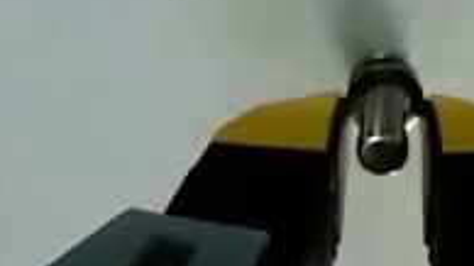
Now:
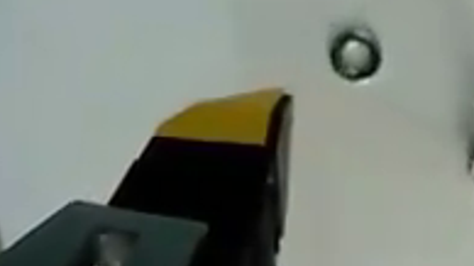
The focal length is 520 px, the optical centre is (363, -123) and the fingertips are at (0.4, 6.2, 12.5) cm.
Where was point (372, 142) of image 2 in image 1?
[225, 66]
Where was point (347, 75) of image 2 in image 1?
out of view
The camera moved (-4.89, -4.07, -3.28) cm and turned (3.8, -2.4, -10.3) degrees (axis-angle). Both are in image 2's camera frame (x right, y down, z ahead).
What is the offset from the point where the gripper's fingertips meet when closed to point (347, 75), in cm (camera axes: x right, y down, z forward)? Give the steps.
In image 1: out of view, so can't triangulate
Estimated depth ≈ 18.3 cm
Right of the camera ≈ -0.6 cm
Down from the camera ≈ 7.4 cm
From the fingertips = (right, down, depth) - fingertips = (-0.6, 7.4, 18.3) - (0.4, 6.2, 12.5) = (-1.0, 1.2, 5.8) cm
Between the fingers? no
